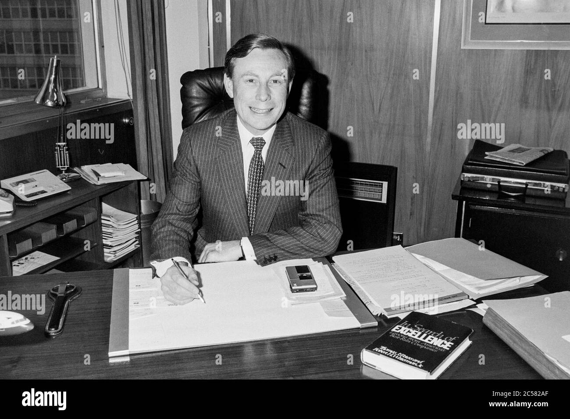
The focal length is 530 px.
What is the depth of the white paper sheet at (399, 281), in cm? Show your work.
Endpoints: (333, 257), (467, 298)
True size: about 33.7 cm
Size in pixels = sqrt((467 - 333)^2 + (298 - 257)^2) = 140 px
Distance from the camera = focal length * true size / size in pixels = 530 * 33.7 / 140 = 127.6 cm
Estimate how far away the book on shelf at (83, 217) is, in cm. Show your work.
Endpoints: (64, 213), (97, 213)
True size: about 15.1 cm
Size in pixels = 97 - 64 = 33 px
Distance from the camera = focal length * true size / size in pixels = 530 * 15.1 / 33 = 242.5 cm
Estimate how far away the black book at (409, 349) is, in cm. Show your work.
Endpoints: (363, 348), (468, 347)
True size: about 19.4 cm
Size in pixels = sqrt((468 - 363)^2 + (348 - 347)^2) = 105 px
Distance from the camera = focal length * true size / size in pixels = 530 * 19.4 / 105 = 97.9 cm
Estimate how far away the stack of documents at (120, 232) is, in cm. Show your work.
Endpoints: (105, 202), (109, 262)
True size: about 29.8 cm
Size in pixels = sqrt((109 - 105)^2 + (262 - 202)^2) = 60 px
Distance from the camera = focal length * true size / size in pixels = 530 * 29.8 / 60 = 263.2 cm
